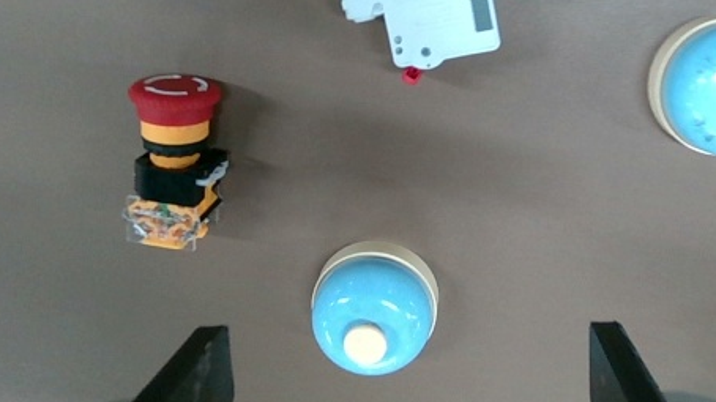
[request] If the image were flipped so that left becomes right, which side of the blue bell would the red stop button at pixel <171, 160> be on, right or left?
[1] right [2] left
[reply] [1] right
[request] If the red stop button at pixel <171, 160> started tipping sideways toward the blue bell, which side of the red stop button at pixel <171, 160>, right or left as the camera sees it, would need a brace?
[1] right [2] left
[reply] [1] right
